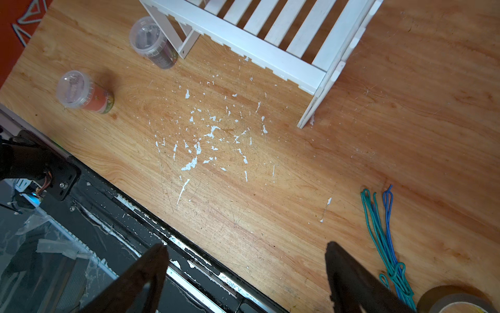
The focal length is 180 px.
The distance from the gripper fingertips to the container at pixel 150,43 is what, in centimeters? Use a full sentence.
Distance from the claw tips to the container at pixel 150,43 is estimated at 38.0 centimetres.
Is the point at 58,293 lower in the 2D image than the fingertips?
Yes.
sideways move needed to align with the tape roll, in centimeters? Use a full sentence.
Centering the tool tip on the tape roll calls for a sideways translation of 27.7 centimetres to the right.
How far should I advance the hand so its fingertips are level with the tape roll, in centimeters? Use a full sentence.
Counting only the direction the gripper points, the tape roll is ahead of the jaw tips by 7.6 centimetres.
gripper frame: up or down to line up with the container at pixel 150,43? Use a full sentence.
To aim directly at the container at pixel 150,43, the end effector must shift, in its own frame, up.
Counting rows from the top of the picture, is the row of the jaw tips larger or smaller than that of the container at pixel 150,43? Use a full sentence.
The row number is larger for the jaw tips.
